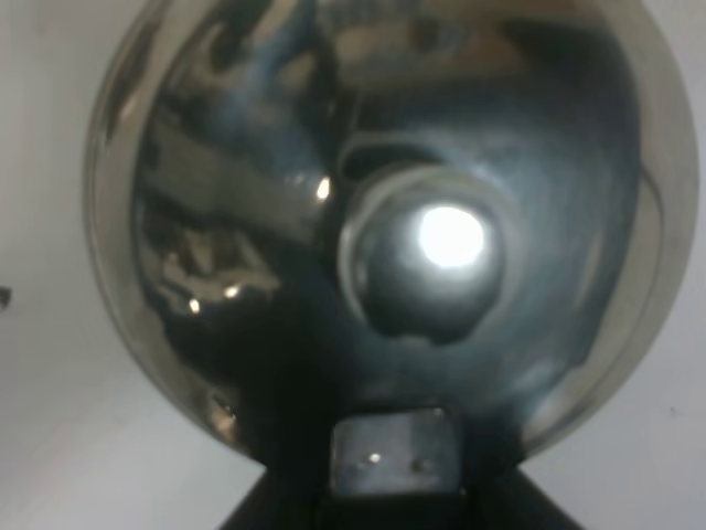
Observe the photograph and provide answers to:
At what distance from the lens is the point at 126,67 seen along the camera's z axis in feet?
0.530

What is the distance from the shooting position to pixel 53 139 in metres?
0.160

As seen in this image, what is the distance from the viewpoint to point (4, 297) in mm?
172

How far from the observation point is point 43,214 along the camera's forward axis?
0.168 m

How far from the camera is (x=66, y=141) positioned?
163 mm

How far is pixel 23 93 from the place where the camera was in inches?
5.89

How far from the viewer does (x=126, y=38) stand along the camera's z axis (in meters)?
0.161

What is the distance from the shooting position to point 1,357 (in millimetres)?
181
